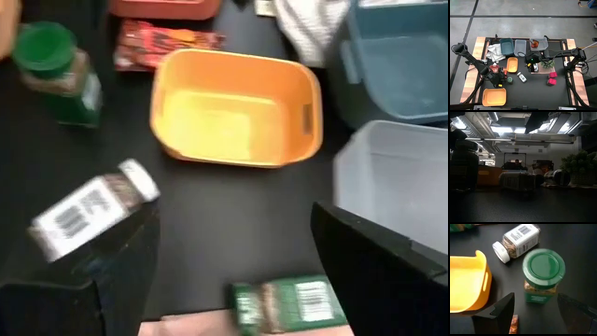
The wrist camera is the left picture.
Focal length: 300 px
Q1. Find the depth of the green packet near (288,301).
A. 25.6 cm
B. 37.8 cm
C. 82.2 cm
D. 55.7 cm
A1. A

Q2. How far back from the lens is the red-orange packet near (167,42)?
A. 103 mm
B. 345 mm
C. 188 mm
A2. B

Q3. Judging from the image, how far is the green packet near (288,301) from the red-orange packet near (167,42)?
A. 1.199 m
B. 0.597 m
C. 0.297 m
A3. C

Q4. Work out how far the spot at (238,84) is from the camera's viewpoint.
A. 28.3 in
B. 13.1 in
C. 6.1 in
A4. B

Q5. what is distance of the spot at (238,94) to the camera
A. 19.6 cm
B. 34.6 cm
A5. B

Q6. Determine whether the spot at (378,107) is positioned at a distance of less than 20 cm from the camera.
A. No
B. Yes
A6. A

